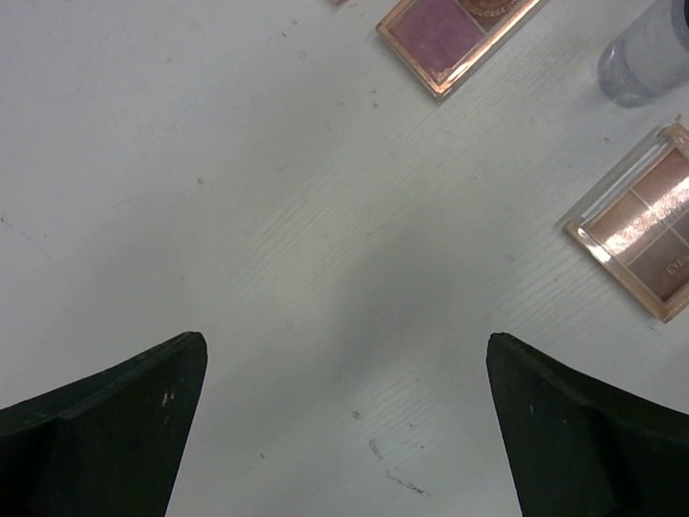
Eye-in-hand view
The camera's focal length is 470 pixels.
If I tell a helper to swap the pink palette @ (457, 28) with the brown palette @ (666, 220), in which direction would they carry the pink palette @ (457, 28) across the image, left or right?
1: right
2: left

1

In the camera's view, which way would the brown palette @ (666, 220) need to slide to line up with the pink palette @ (457, 28): left or right?
1: left
2: right

1

